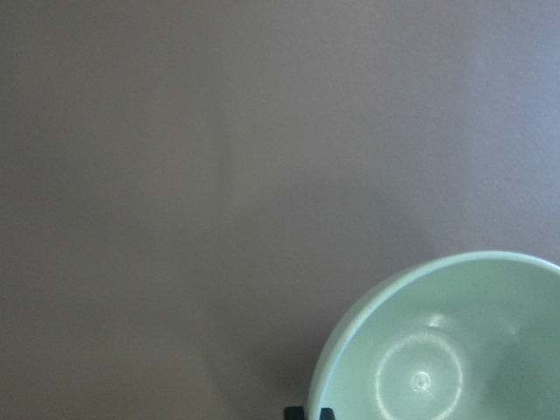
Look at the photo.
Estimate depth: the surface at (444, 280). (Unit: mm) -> 173 millimeters
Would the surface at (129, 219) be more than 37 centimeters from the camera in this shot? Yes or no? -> no
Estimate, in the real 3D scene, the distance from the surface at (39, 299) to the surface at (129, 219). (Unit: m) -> 0.053 meters
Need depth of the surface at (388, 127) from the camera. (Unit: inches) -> 8.7 inches
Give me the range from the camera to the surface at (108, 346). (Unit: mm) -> 189 millimeters
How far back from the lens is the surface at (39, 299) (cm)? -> 18.4 centimeters
